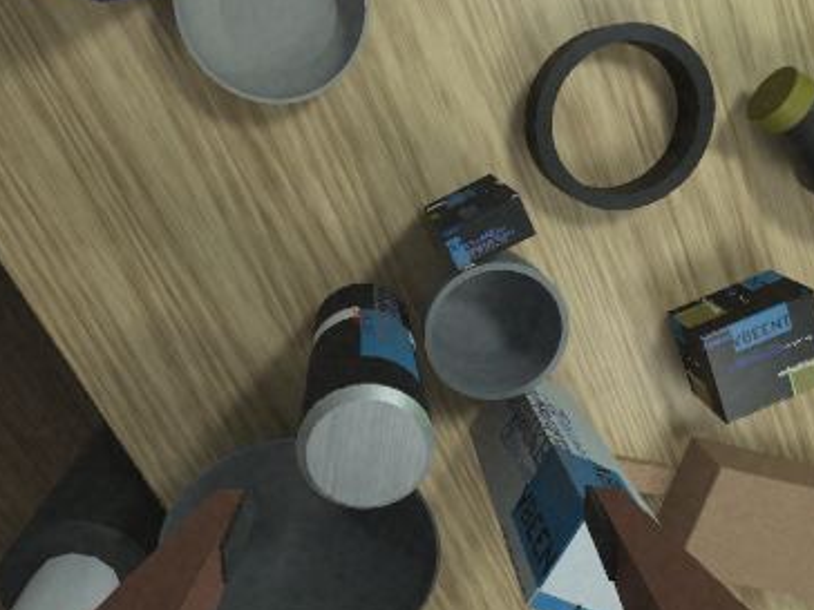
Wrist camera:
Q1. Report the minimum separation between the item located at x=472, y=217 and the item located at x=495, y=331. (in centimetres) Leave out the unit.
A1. 0.5

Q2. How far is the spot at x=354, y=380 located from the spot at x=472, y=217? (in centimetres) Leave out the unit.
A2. 9.5

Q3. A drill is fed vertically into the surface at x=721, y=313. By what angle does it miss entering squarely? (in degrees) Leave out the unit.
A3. 89

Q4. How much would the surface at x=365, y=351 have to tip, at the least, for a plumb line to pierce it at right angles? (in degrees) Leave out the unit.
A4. 90

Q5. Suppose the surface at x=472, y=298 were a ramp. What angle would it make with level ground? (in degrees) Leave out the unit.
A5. 0

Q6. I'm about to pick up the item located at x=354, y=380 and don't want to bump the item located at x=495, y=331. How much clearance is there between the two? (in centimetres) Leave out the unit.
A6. 0.5

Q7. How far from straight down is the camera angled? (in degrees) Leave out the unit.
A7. 20

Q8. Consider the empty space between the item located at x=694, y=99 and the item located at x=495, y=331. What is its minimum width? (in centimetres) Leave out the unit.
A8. 4.0

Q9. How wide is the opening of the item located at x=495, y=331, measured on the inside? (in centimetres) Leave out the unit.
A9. 6.5

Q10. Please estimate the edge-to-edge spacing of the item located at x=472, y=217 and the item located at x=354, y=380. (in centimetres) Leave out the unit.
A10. 3.9

